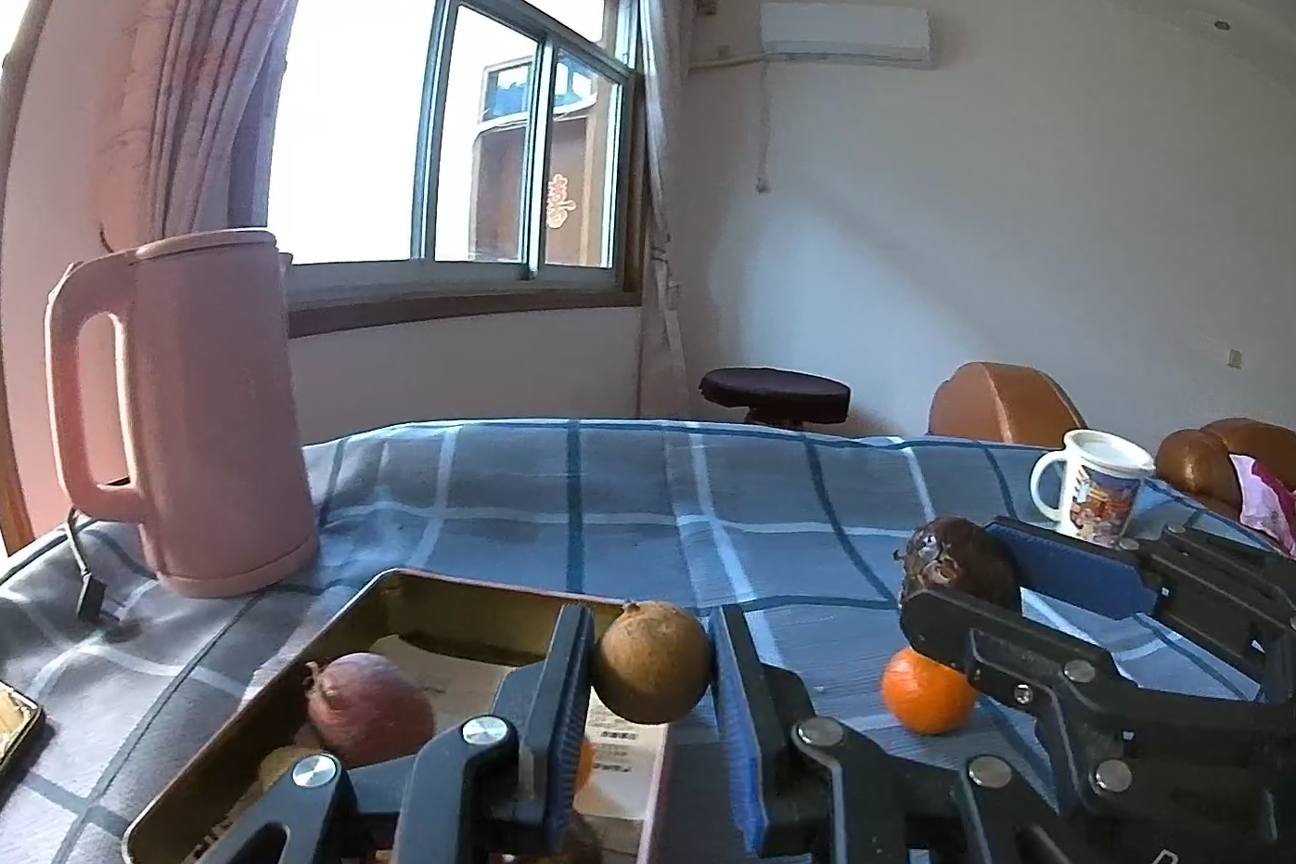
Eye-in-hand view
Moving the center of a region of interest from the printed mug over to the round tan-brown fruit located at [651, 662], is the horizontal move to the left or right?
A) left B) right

A

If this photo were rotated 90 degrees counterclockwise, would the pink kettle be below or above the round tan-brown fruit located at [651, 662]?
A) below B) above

A

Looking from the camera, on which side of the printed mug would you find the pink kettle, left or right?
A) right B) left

B

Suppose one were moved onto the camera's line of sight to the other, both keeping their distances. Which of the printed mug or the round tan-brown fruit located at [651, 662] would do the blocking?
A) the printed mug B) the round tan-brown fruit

B

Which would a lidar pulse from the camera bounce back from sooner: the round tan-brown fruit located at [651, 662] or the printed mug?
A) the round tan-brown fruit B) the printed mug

A

